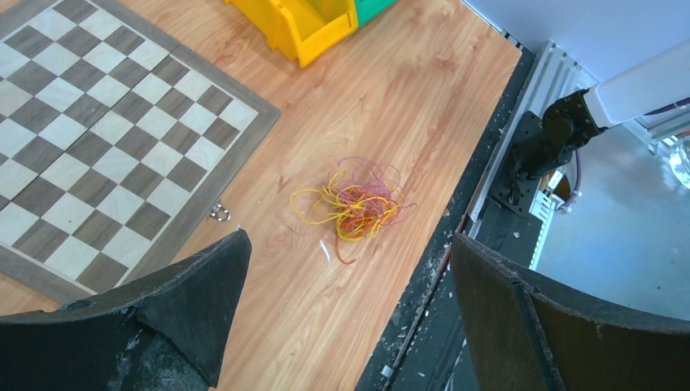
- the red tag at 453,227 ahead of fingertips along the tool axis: not visible
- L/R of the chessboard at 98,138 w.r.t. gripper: left
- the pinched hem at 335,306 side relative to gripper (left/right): pinched hem not found
